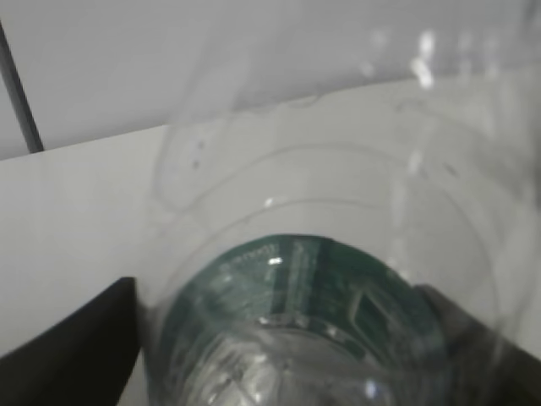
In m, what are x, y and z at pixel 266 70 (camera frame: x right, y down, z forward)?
(-0.003, -0.092, 0.325)

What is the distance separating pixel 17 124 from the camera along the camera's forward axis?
25.5 cm

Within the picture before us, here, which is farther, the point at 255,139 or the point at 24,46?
the point at 255,139

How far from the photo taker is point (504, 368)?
78 mm

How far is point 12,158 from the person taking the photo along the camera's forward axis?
253 millimetres

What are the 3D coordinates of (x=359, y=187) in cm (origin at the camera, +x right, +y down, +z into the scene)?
(5.5, -0.1, 25.4)

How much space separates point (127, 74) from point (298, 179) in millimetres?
130

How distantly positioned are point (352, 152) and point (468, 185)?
7.5cm

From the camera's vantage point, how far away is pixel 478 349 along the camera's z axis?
8.6 centimetres

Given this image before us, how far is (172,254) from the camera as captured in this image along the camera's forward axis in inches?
7.91

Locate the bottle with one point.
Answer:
(297, 287)

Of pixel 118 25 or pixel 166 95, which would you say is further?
pixel 166 95

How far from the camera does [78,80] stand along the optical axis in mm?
257

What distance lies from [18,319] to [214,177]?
0.12 metres

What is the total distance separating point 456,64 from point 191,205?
0.32 meters

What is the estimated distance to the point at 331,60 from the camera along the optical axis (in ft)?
1.16

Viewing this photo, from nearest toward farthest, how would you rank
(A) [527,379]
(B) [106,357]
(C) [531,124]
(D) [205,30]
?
(A) [527,379] → (B) [106,357] → (D) [205,30] → (C) [531,124]

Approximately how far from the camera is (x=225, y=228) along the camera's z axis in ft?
0.72
